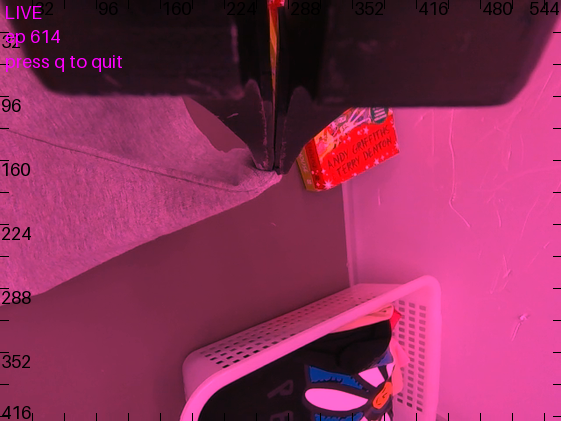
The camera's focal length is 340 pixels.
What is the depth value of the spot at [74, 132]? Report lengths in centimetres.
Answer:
26.3 cm
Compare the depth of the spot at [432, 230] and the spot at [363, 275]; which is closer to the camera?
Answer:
The spot at [432, 230]
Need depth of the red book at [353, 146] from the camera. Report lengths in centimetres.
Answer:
39.4 cm
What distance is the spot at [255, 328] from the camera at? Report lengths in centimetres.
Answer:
38.0 cm
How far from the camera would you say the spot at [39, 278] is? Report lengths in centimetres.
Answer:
24.1 cm
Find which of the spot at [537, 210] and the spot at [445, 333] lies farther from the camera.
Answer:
The spot at [445, 333]
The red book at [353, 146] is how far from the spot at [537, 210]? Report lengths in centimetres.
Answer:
19.7 cm
